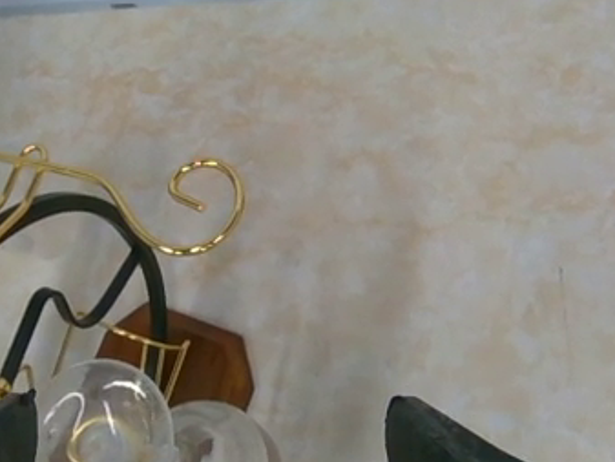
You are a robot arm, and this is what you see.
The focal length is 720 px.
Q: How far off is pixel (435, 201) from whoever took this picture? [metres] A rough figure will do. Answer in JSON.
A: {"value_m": 0.56}
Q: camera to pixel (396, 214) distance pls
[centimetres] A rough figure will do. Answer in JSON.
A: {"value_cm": 56}
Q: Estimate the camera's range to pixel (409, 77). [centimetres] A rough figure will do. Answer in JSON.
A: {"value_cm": 60}
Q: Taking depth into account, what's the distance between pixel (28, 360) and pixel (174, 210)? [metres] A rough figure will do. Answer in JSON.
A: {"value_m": 0.18}
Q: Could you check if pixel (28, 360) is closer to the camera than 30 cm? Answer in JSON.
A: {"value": false}
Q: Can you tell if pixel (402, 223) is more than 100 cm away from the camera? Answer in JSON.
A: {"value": false}
